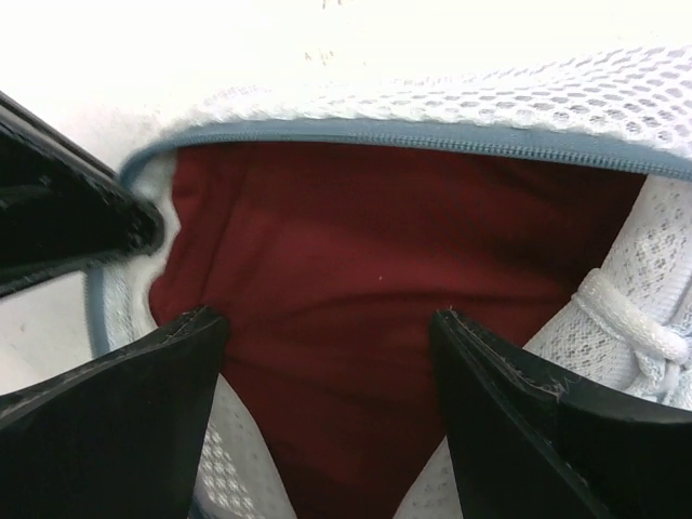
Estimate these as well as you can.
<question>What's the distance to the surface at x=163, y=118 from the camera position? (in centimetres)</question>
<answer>It's roughly 23.1 cm from the lens.</answer>
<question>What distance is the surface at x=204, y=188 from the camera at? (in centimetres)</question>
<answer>Depth: 14.3 cm.</answer>
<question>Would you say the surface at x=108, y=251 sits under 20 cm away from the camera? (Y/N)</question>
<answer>Y</answer>
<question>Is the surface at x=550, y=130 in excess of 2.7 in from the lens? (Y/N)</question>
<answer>Y</answer>
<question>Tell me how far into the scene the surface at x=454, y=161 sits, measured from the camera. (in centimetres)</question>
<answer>14.0 cm from the camera.</answer>
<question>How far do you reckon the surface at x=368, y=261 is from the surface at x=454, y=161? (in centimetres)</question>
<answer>About 3.9 cm, straight-line.</answer>
